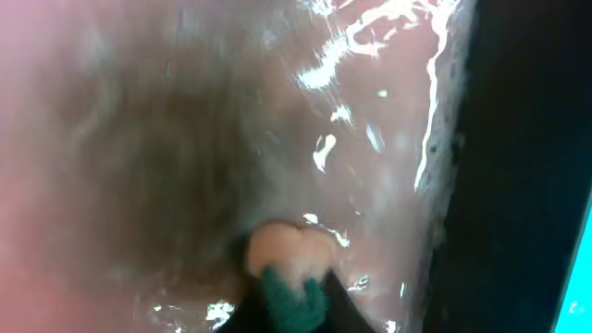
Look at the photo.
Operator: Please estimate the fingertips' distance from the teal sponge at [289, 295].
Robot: Looks like 26 millimetres.
